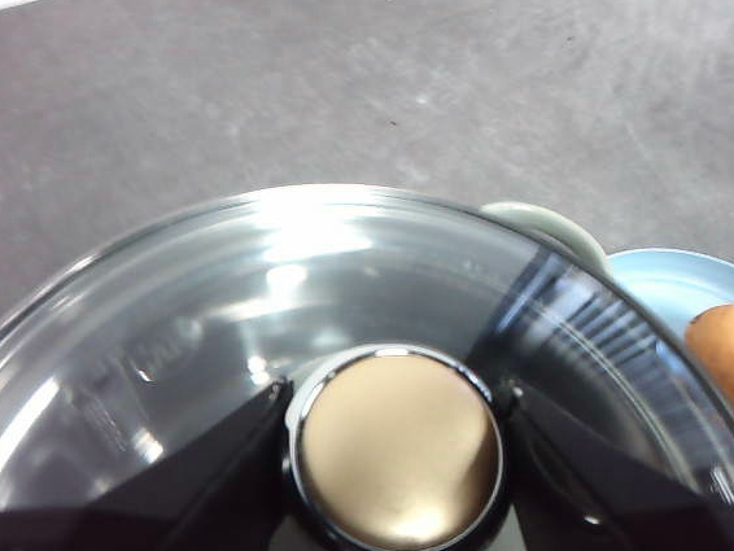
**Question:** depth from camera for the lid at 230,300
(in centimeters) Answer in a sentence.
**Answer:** The distance between the lens and the lid at 230,300 is 19.8 centimeters.

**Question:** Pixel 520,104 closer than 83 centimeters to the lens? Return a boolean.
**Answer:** True

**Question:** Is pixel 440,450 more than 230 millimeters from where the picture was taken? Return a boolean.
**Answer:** False

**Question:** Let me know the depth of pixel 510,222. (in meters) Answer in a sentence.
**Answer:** Pixel 510,222 has a depth from the camera of 0.205 meters.

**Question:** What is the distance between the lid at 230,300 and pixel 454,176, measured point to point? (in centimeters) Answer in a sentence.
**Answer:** Pixel 454,176 lies at a distance from the lid at 230,300 of about 27.8 centimeters.

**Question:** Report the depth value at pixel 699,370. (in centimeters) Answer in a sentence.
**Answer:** The camera sees pixel 699,370 at a depth of 17.9 centimeters.

